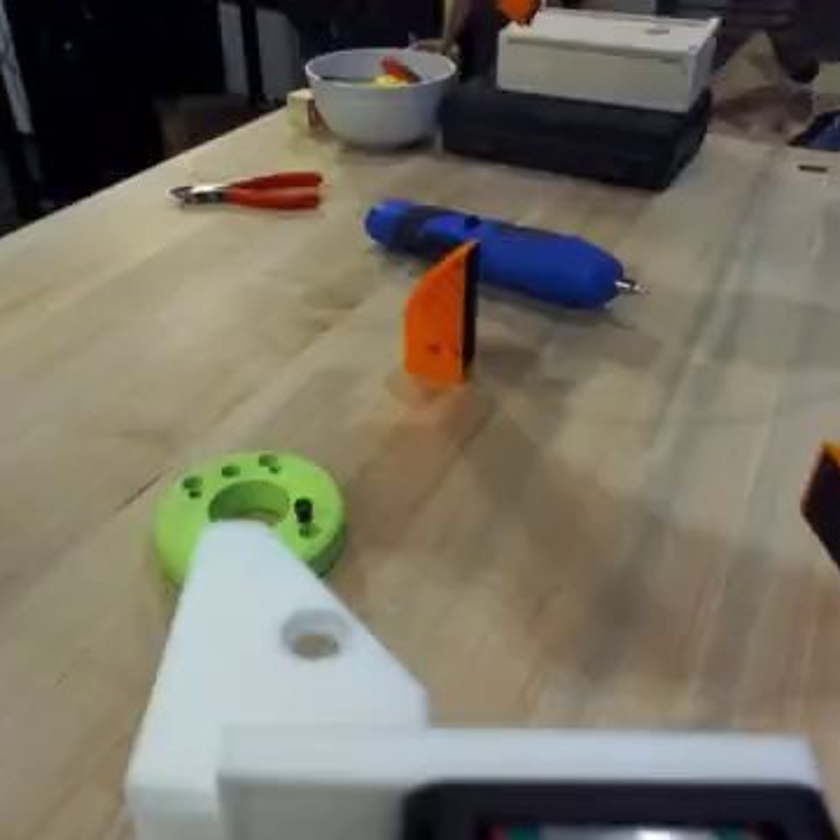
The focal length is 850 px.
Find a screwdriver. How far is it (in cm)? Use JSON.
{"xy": [544, 264], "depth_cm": 58.1}
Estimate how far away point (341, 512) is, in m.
0.399
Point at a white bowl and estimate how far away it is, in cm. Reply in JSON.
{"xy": [383, 117], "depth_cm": 83.0}
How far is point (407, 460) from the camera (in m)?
0.461
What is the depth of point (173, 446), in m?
0.472
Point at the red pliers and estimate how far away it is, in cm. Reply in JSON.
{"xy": [283, 190], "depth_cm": 77.4}
